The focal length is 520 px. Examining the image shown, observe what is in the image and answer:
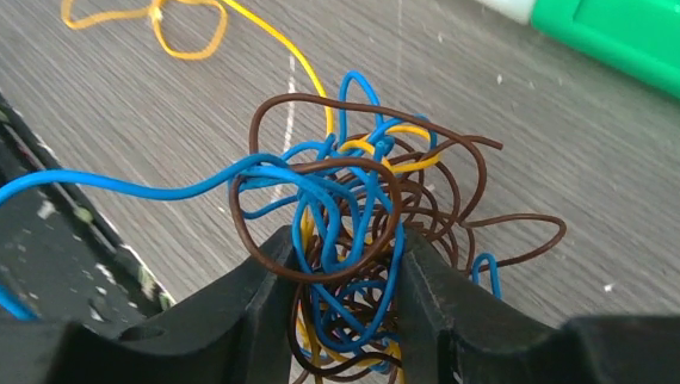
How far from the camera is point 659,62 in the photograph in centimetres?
16.9

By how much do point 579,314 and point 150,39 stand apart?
0.257 metres

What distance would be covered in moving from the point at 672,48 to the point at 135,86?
255mm

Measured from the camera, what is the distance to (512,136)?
0.212m

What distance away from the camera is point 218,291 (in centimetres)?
9.6

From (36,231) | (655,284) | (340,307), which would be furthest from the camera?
(36,231)

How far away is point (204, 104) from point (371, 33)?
0.093m

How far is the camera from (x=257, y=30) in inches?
10.59

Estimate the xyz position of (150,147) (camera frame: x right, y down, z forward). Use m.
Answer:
(-0.099, -0.024, 0.273)

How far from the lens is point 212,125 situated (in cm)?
26.3

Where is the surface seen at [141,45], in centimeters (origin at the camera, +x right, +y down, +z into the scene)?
(-11.3, -8.3, 29.3)

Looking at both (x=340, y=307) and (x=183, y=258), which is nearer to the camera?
(x=340, y=307)

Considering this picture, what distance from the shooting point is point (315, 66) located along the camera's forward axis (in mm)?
252

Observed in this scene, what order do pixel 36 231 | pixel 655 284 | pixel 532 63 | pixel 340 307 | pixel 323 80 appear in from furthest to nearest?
pixel 36 231
pixel 323 80
pixel 532 63
pixel 655 284
pixel 340 307

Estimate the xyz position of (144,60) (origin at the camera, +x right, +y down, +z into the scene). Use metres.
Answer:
(-0.109, -0.074, 0.289)

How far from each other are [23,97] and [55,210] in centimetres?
8.3

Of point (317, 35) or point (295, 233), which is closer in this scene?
point (295, 233)

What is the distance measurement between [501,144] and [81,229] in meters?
0.217

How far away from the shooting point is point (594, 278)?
0.190 metres

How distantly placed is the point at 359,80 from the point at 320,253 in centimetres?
10.9

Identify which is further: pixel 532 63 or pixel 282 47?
pixel 282 47

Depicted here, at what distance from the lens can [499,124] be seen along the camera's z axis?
215 mm

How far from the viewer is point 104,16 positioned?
0.308 m
